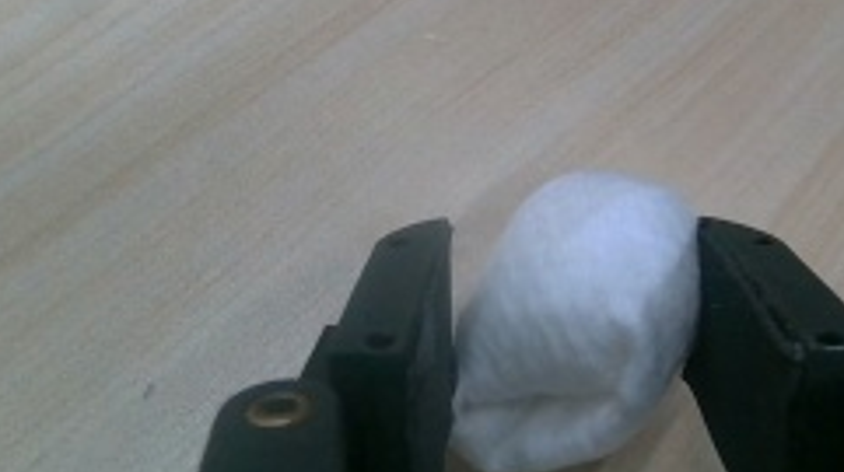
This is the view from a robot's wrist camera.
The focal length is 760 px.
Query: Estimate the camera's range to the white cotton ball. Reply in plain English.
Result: 3.5 in, roughly.
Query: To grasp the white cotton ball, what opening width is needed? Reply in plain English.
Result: I'd say 1.1 in.
